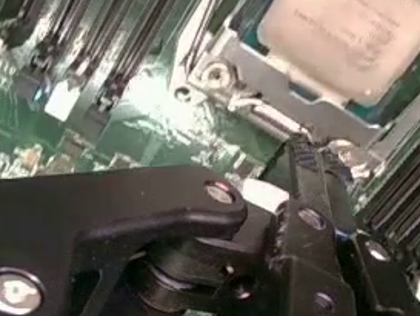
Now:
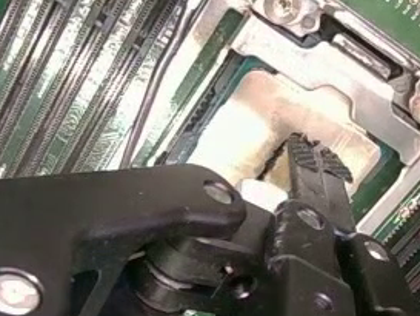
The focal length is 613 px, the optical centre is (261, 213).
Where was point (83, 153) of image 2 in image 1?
[162, 13]
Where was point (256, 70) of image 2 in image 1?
out of view
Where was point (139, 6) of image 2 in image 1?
out of view
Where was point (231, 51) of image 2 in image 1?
out of view
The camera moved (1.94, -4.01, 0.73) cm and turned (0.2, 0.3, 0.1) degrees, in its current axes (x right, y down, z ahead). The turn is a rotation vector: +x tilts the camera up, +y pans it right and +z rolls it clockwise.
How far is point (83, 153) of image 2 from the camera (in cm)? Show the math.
Match in image 1: (162, 13)
Lens distortion: small
Corrected for the turn = (162, 13) rotated by (-0.2, -0.3, -0.1) degrees = (158, 15)
Parallax in y = 15 - 153 = -138 px
Pixels from centre = 15 - 213 = -198 px
Depth = (focal length · move down - pixels from centre · move ahead) / parallax = (613 · (-4.01) - (-198) · 0.73) / (-138) = (-2458.13 - (-144.54)) / (-138) = -2313.59 / (-138) = 16.8 cm
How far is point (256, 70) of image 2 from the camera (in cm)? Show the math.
Match in image 1: out of view, so can't triangulate
Depth ≈ 15.0 cm
